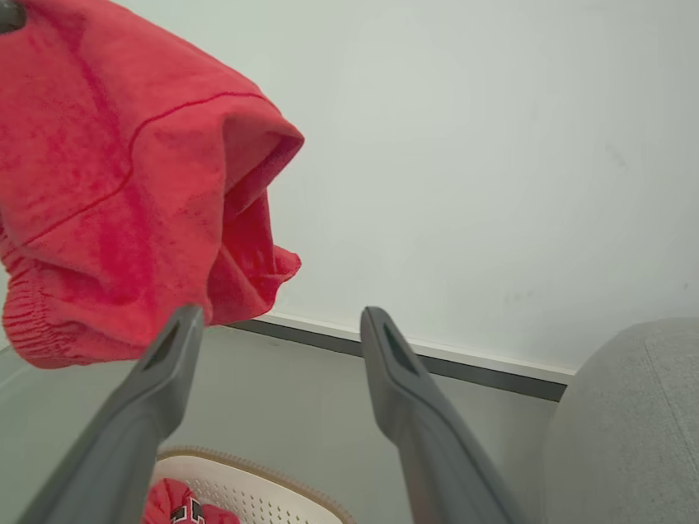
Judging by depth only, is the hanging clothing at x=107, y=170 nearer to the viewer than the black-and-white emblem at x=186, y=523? Yes.
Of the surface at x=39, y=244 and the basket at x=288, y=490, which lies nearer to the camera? The surface at x=39, y=244.
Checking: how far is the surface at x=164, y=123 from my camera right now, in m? Around 0.130 metres.
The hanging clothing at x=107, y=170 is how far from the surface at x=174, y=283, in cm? Around 4.9 centimetres.
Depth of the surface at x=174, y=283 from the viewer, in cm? Around 14.2 centimetres.
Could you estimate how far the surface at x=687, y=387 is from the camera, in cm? Around 33.9 centimetres.
